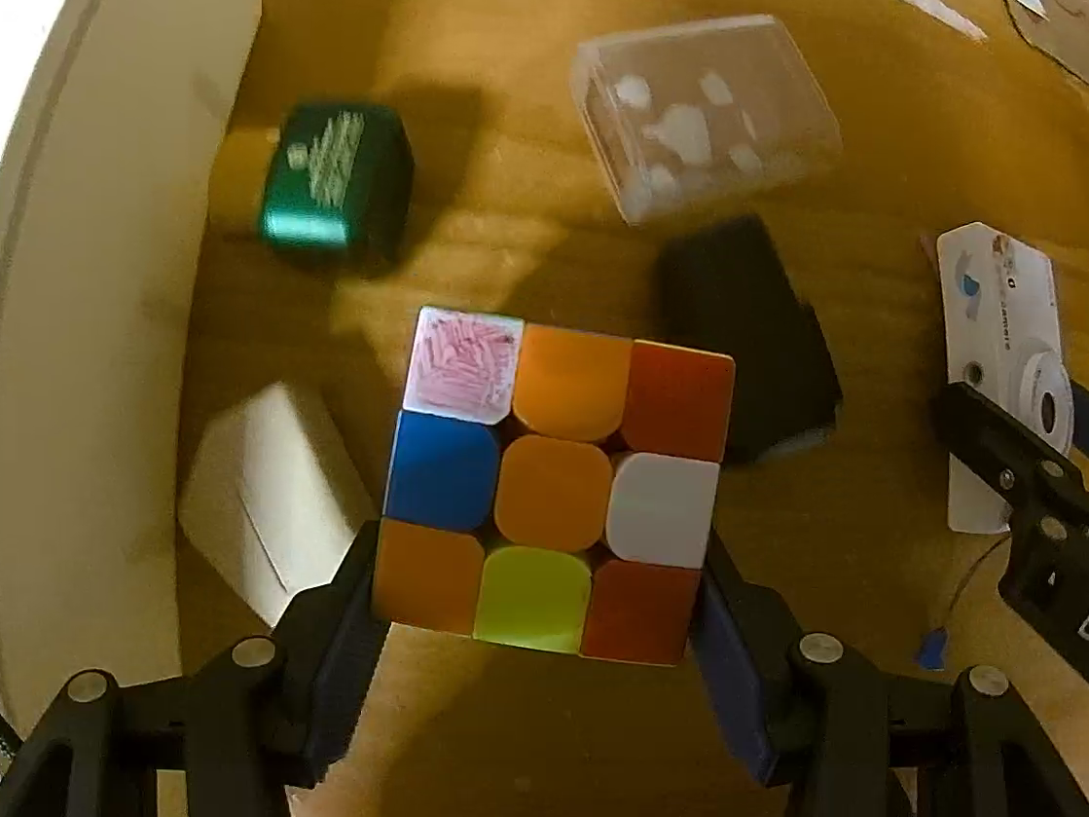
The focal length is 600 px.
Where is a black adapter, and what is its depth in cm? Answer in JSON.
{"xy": [748, 337], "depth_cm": 12.7}
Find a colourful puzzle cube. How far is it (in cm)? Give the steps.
Position in the image: (554, 484)
Edges: (391, 461), (711, 515)
Apparent size = √((711 − 391)² + (515 − 461)²) = 325 px
Physical size ≈ 5.1 cm
Distance from the camera = focal length × physical size / apparent size = 600 × 5.1 / 325 = 9.4 cm
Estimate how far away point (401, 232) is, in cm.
14.1
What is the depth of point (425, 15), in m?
0.154
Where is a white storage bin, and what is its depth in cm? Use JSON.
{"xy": [74, 237], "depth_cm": 8.5}
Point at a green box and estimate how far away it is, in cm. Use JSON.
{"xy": [335, 186], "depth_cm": 11.0}
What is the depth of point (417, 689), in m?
0.139
